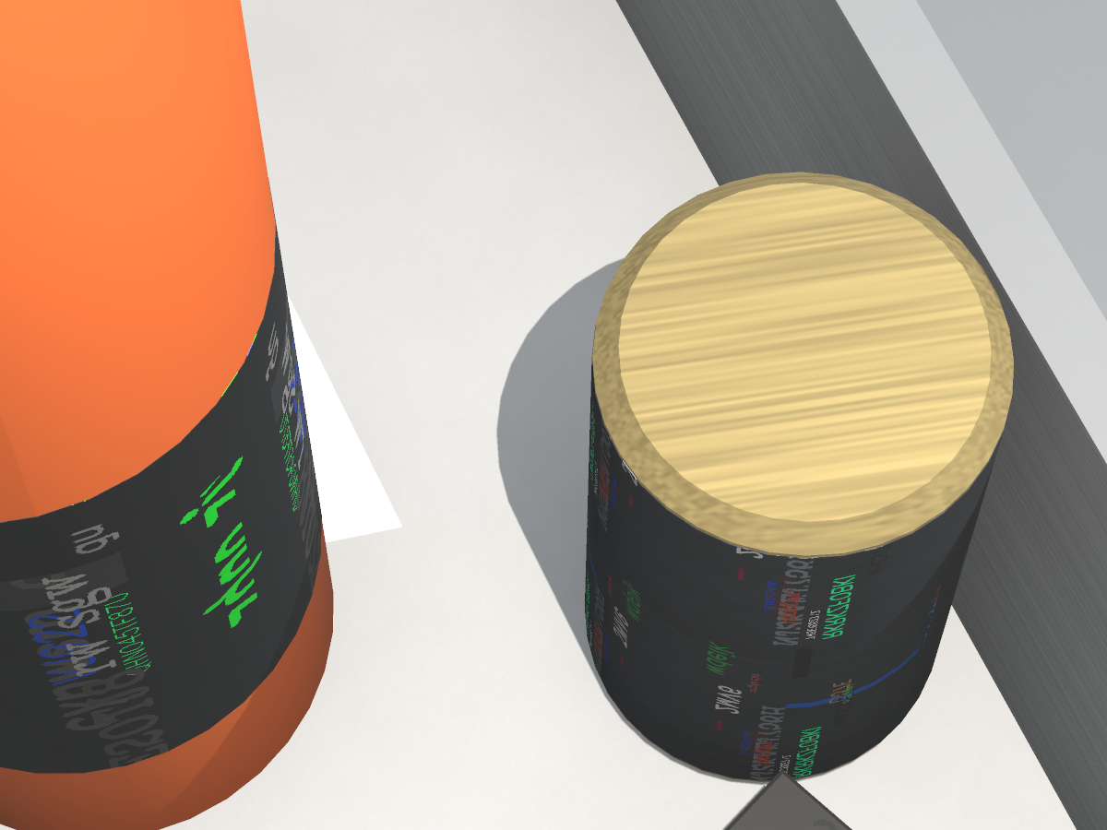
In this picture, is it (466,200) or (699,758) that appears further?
(466,200)

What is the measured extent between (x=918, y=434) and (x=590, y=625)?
11.6cm

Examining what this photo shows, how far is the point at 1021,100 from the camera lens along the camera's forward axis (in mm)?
702

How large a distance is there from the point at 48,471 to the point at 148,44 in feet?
0.266

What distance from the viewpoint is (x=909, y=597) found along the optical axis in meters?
0.572

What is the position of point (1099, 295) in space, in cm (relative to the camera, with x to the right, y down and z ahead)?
(10.6, -2.3, 68.4)

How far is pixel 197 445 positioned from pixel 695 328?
8.4 cm

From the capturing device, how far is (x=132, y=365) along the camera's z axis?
18.72 inches

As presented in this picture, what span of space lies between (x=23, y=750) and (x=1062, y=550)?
0.582 feet

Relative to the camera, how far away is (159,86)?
43.5 cm

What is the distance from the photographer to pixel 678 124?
703 mm

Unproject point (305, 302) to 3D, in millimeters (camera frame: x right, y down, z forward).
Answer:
(-48, -22, 687)

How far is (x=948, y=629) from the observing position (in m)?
0.660

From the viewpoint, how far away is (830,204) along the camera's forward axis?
0.559 meters

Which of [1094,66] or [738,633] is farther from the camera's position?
[1094,66]

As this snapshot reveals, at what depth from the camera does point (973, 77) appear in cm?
70.4

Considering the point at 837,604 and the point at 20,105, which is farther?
the point at 837,604
